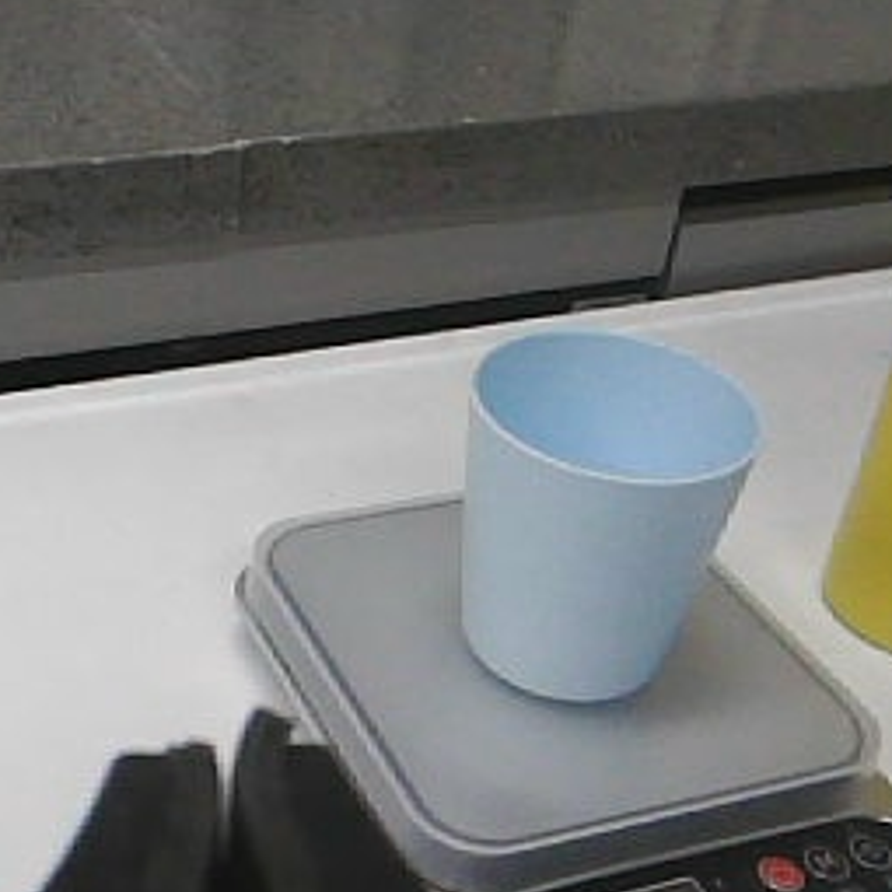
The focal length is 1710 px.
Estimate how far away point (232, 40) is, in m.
0.724
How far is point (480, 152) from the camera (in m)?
0.677
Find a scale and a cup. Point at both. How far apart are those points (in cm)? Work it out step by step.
Scale: pixel (687, 858), depth ≈ 45.0 cm
Cup: pixel (610, 568), depth ≈ 43.8 cm
Difference across the image ≈ 8.0 cm
Depth difference = 45.0 − 43.8 = 1.2 cm
Total distance = √(difference across the image² + depth difference²) = √(8.0² + 1.2²) = 8.1 cm
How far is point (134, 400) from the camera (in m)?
0.661
